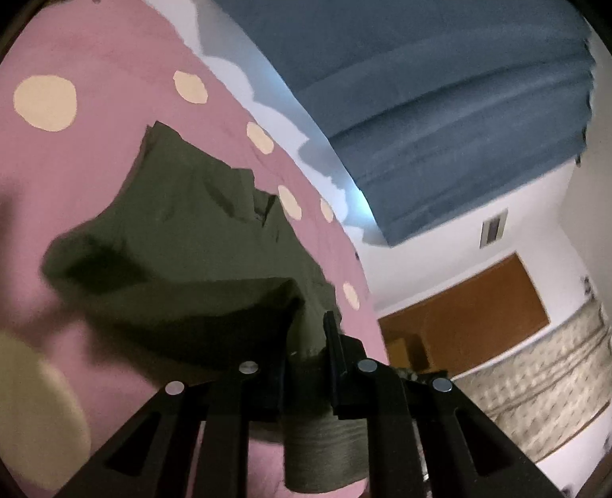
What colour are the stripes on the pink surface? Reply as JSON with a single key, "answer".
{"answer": "The pink surface has no stripes; it has cream-coloured spots."}
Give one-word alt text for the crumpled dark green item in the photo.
Cloth
Please identify which of the brown board at pixel 464,310 and the blue curtain at pixel 425,91 is nearest the camera. Use a full sentence.
Of the brown board at pixel 464,310 and the blue curtain at pixel 425,91, the one in front from the camera's view is the blue curtain.
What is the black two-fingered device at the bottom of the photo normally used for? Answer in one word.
Gripping
